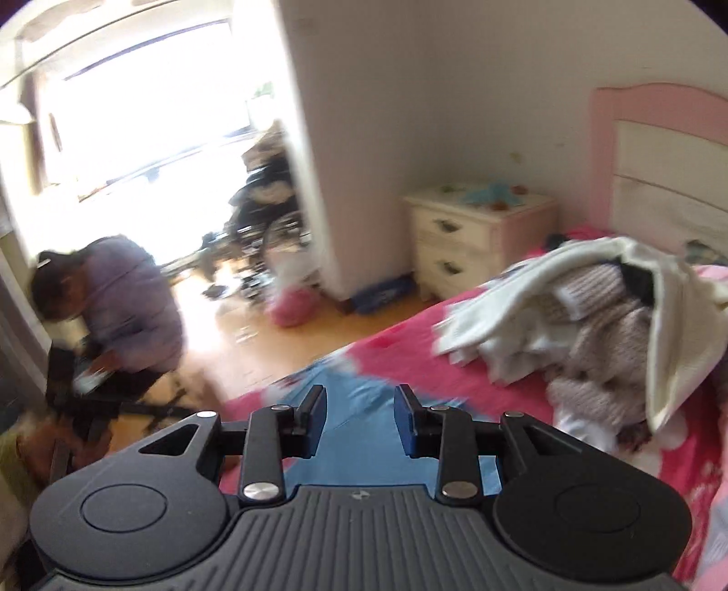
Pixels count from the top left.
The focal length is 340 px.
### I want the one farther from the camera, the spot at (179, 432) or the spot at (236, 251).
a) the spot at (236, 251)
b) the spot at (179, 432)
a) the spot at (236, 251)

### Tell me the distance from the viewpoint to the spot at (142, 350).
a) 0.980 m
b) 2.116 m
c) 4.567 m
a) 0.980 m

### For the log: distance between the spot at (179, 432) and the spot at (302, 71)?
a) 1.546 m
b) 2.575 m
a) 1.546 m

